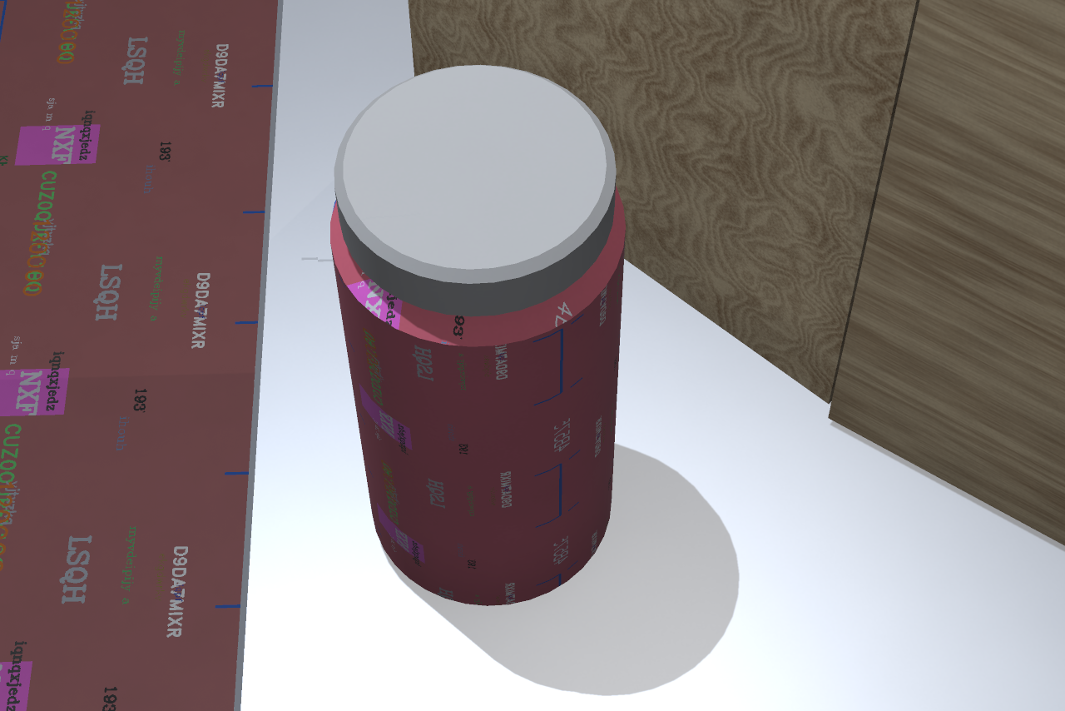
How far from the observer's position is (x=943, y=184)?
1.397 ft

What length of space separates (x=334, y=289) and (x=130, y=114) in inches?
48.01

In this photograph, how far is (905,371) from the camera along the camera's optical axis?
484 mm

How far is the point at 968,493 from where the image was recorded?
19.94 inches

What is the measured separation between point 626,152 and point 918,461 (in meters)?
0.111

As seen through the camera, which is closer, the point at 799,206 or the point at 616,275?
the point at 616,275

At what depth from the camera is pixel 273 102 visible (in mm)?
590

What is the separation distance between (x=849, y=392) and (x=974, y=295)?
0.216ft

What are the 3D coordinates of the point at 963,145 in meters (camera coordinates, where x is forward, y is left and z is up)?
(0.413, -0.091, 0.045)

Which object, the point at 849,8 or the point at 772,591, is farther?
the point at 772,591

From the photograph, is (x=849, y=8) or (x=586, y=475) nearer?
(x=849, y=8)

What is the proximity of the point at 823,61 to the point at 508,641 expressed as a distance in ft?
0.535

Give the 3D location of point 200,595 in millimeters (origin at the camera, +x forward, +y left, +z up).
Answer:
(1450, 247, -178)

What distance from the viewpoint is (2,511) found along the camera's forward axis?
1.491 meters

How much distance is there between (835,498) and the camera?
50.9cm

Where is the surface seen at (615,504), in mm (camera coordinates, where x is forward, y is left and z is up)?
(509, -22, -39)

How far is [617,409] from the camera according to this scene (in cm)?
52.5

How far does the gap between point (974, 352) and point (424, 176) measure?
0.150 meters

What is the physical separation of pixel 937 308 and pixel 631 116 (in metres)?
0.097

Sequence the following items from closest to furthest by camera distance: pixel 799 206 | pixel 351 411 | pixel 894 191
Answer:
pixel 894 191
pixel 799 206
pixel 351 411

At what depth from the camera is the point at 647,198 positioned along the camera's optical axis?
1.718 feet

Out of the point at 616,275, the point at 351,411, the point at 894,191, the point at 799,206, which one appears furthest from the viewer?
the point at 351,411

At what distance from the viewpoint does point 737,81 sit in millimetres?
461
